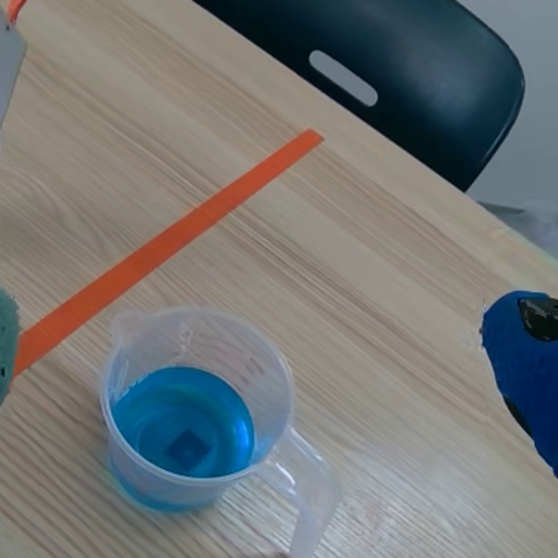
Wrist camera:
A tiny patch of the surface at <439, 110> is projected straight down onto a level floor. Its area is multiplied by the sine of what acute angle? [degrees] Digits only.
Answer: 33
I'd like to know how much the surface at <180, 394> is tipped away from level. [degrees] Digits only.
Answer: 42
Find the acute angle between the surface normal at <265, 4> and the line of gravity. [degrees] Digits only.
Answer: 74
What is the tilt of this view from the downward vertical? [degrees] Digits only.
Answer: 40
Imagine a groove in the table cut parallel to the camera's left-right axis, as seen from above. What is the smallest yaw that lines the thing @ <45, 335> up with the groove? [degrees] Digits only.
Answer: 54
